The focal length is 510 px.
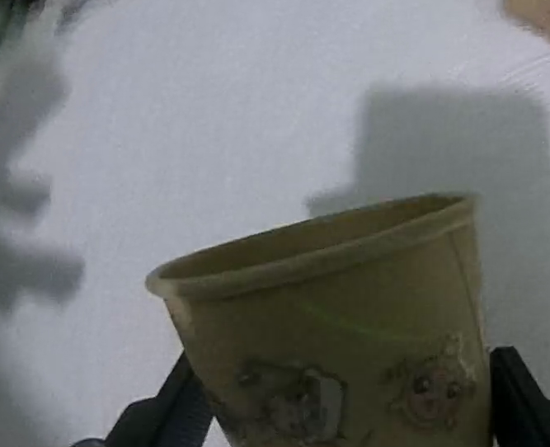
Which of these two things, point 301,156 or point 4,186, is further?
point 4,186

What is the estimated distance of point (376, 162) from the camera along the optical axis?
0.232 metres

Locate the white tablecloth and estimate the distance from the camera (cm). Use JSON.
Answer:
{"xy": [307, 64], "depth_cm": 27.8}

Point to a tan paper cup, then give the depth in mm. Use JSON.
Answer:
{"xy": [349, 394], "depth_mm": 75}

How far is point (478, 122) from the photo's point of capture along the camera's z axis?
0.233 metres

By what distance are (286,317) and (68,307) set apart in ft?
0.607

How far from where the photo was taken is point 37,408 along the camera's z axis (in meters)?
0.201

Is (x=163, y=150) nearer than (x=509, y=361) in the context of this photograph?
No

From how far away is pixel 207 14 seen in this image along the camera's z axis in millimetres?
326

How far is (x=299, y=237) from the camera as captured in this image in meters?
0.131

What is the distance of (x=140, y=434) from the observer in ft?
0.279

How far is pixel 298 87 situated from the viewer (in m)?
0.269

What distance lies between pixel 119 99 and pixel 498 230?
0.228 m

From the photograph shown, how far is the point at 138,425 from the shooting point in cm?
8.8

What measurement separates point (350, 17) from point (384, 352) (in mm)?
267

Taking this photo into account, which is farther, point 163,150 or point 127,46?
point 127,46

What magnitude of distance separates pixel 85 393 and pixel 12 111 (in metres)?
0.218

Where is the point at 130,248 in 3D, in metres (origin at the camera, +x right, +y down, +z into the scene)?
(-0.069, 0.012, 0.235)

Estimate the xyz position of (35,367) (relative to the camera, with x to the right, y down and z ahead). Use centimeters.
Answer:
(-11.5, 6.6, 21.2)
